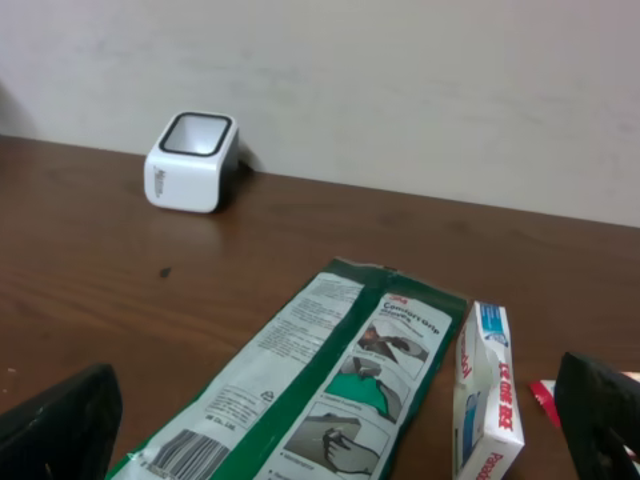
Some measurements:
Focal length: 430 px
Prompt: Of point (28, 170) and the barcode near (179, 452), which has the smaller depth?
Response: The closer one is the barcode near (179, 452).

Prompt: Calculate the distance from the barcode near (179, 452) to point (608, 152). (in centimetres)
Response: They're about 58.5 cm apart.

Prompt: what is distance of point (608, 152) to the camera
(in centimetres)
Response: Looks like 54.0 cm.

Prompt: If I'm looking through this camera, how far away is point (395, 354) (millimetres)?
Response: It's roughly 315 mm from the lens.

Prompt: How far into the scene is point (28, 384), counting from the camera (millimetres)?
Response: Close to 290 mm.

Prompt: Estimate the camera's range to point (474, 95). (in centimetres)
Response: It's 53.3 cm away.

